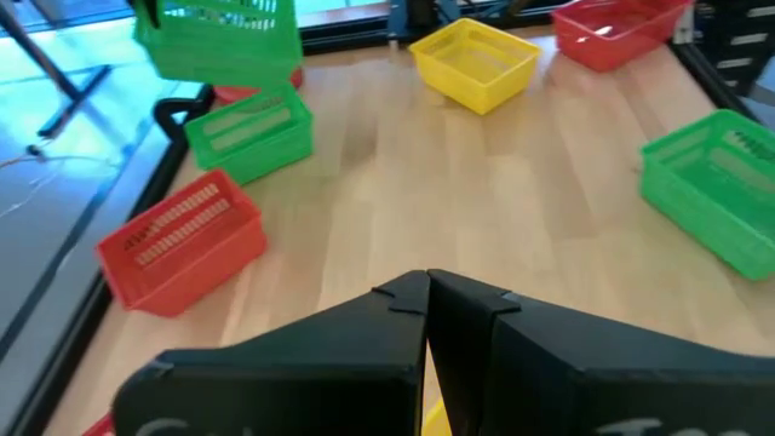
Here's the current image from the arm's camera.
Would the hand remain short of the red basket at (189, 242) following a 500 millimetres forward move along its axis? -> No.
how far left-right is the red basket at (189, 242) relative to the hand -> Left 254 millimetres.
